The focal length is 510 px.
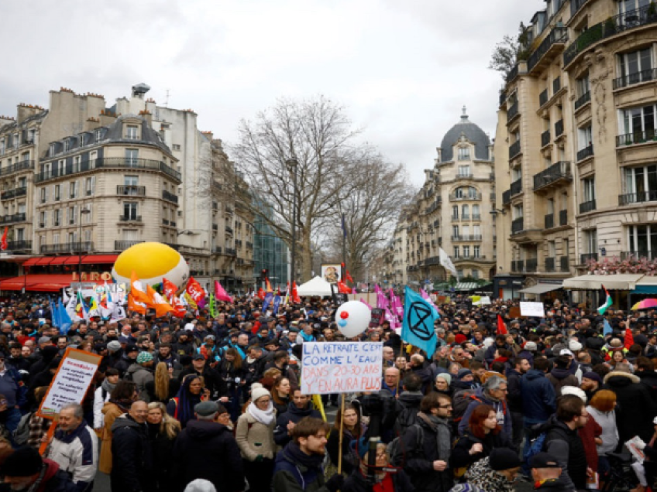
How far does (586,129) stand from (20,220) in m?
49.4

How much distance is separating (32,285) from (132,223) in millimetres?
9962

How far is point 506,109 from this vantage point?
3847 cm

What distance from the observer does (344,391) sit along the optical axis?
16.1ft

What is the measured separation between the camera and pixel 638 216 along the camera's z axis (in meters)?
23.2

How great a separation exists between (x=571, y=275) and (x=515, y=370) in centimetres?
2394

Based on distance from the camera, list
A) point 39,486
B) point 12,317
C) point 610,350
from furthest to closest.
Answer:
point 12,317 > point 610,350 > point 39,486

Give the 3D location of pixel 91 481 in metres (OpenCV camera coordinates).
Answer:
(-2.05, 2.04, 4.45)

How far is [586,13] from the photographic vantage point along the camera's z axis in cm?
2580

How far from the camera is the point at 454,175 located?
6444 centimetres

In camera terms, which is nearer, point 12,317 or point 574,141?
point 12,317

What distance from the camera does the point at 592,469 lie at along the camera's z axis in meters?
4.78

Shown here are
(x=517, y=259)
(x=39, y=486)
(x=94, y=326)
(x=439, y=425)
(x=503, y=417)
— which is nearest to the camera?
(x=39, y=486)

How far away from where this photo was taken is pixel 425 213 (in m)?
75.8

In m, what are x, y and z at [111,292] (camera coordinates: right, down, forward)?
(-7.22, 1.54, 17.16)

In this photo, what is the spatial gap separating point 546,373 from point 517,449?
1.38 m

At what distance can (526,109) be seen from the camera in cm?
3309

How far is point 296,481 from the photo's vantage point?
393cm

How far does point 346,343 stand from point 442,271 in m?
65.4

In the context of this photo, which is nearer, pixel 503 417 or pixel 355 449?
pixel 355 449

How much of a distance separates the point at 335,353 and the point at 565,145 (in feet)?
93.0

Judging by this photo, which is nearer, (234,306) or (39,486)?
(39,486)

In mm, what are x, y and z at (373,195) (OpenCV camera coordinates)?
(3347, -3748, 38000)
